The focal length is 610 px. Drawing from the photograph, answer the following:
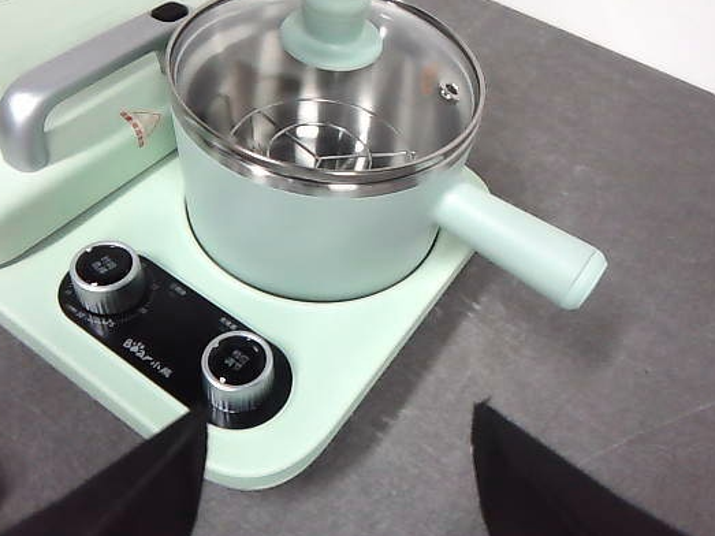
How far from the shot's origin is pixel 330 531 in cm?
31.3

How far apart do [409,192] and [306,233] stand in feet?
0.169

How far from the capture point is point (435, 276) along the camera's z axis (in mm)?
356

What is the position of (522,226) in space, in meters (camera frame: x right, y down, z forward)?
(0.079, -0.020, 0.298)

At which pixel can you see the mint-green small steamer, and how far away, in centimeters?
(301,226), 28.8 centimeters

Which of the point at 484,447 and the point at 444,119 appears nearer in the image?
the point at 484,447

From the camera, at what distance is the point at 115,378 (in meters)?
0.288

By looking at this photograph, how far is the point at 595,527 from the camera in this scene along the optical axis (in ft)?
0.257

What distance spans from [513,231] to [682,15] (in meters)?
0.434

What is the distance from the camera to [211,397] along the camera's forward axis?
28.3 cm

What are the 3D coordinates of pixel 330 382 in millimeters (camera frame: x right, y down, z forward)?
(-14, 57, 304)

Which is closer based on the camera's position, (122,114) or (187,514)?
(187,514)

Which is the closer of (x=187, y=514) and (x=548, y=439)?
(x=187, y=514)

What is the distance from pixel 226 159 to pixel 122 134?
0.108m

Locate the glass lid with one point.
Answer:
(357, 88)

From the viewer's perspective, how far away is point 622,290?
0.441m

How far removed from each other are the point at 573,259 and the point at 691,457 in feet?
0.553

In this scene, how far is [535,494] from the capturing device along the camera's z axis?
0.294 ft

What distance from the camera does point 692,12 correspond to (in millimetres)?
588
